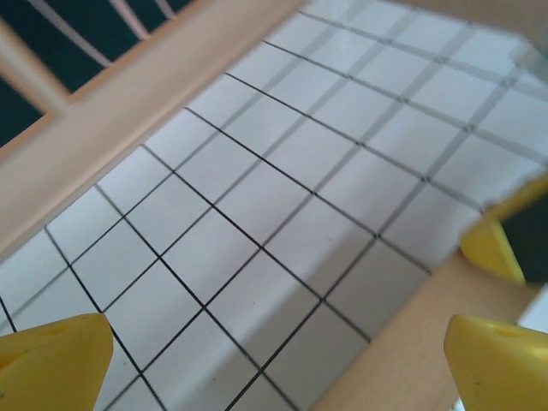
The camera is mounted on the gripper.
What distance separates the surface at 92,157 from the camera?
About 0.559 metres
Please report the distance between the lens and the surface at 57,166.
About 0.530 metres
How long would a straight line from the surface at 429,351 to the wooden wall seen at 111,120 be?
About 0.552 metres
If I drew a straight line from the surface at 92,157 to the paper box seen at 411,342, how long would it be?
About 0.551 metres
The paper box seen at 411,342 is less than 0.3 metres from camera, true?
Yes
depth from camera for the wooden wall seen at 111,120
About 0.551 metres
What is the distance between the camera and the surface at 503,298?
About 0.193 metres
